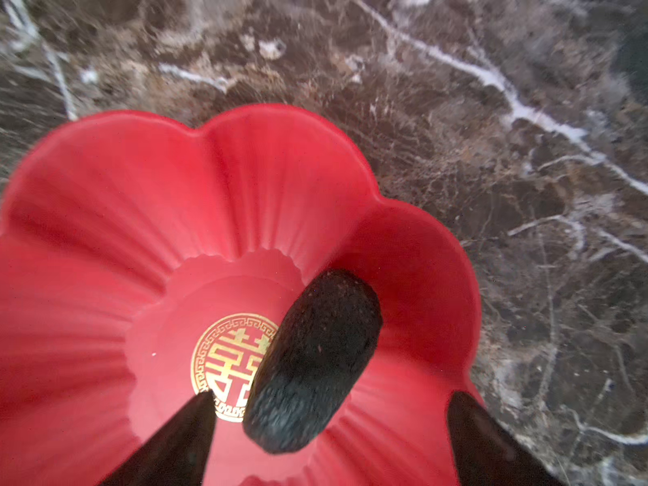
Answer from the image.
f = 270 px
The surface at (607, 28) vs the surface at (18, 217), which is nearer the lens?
The surface at (18, 217).

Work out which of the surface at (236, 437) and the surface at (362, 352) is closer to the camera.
That's the surface at (362, 352).

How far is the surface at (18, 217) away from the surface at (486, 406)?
Around 26.8cm.

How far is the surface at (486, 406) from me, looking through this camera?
17.6cm, roughly.

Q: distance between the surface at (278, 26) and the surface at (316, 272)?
It comes to 15.0cm.

